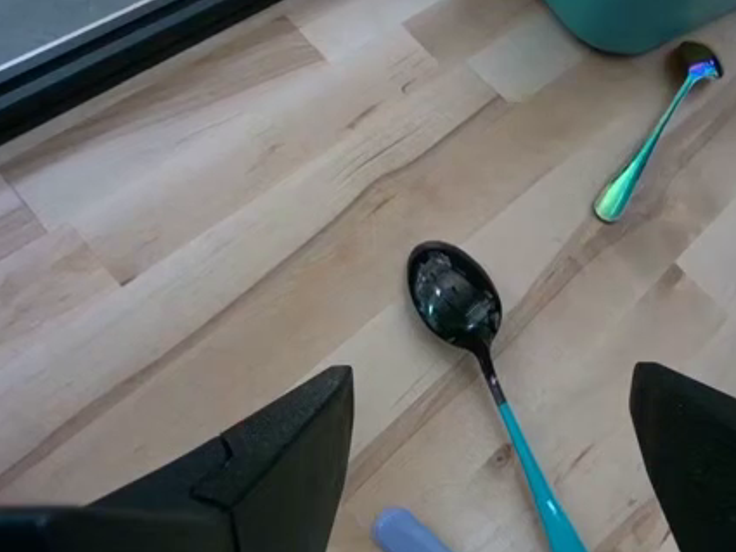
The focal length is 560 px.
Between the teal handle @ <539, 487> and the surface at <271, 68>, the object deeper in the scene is the surface at <271, 68>.
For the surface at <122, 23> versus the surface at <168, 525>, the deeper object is the surface at <122, 23>.
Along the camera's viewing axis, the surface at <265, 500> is 6.8 cm out.
